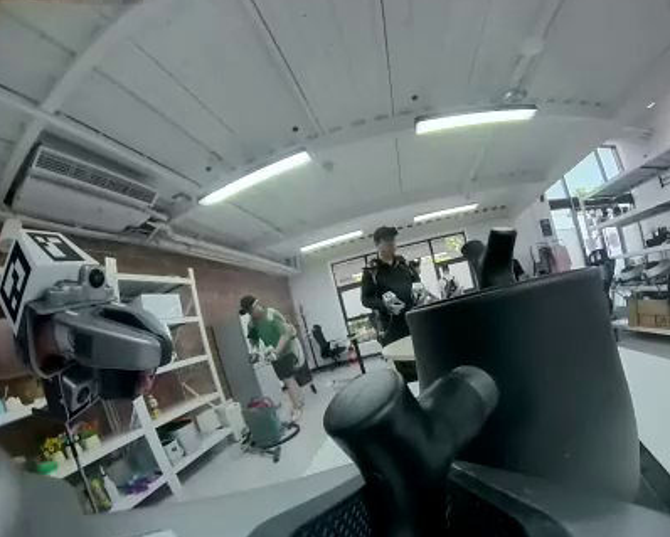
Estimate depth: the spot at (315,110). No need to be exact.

232 centimeters

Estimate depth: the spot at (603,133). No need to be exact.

211 centimeters

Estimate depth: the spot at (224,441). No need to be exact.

263 centimeters

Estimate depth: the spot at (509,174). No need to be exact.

373 centimeters

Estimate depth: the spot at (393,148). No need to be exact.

302 centimeters

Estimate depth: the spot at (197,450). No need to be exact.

202 centimeters

